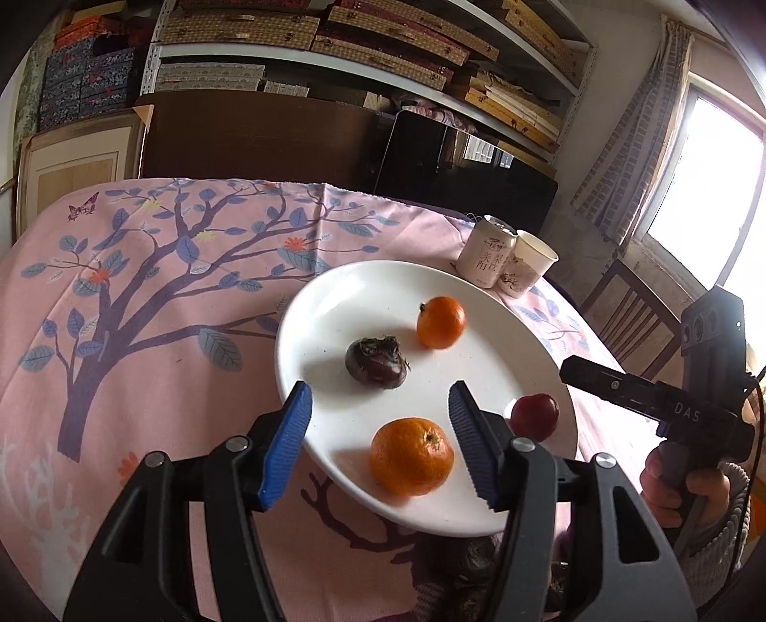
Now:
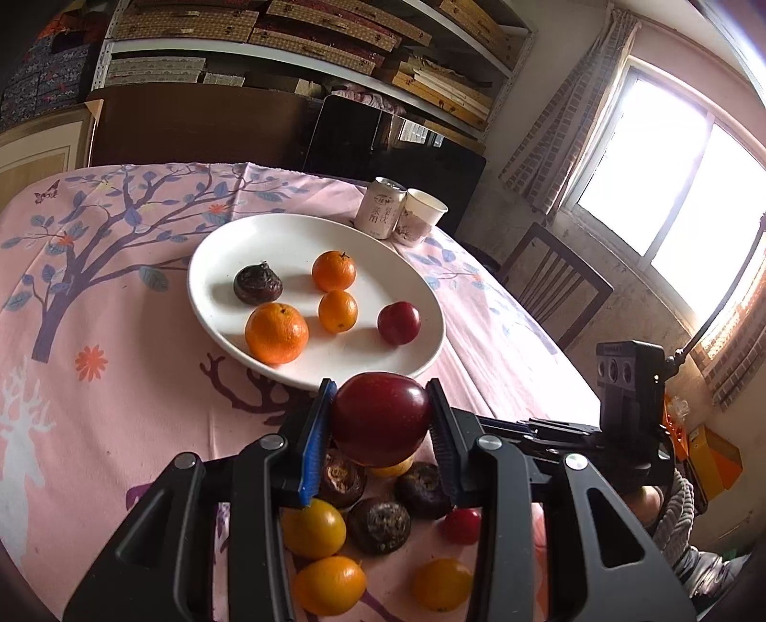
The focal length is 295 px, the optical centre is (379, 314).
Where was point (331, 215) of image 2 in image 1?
[429, 256]
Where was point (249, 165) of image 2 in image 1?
[327, 187]
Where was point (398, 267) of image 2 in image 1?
[519, 334]
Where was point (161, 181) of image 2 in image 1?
[222, 202]
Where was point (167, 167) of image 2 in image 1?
[229, 184]
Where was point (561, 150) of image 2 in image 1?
[633, 177]
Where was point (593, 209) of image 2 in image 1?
[662, 239]
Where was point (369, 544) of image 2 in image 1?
out of view
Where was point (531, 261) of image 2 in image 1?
[609, 300]
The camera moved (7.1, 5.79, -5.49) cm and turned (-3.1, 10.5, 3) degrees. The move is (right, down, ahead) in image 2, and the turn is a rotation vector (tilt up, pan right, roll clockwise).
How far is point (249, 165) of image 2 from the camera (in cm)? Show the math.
Match in image 1: (327, 187)
Lens distortion: too large to triangulate
Estimated depth ~ 49.3 cm
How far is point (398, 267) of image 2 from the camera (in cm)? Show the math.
Match in image 1: (519, 334)
Lens distortion: too large to triangulate
Estimated depth ~ 36.9 cm
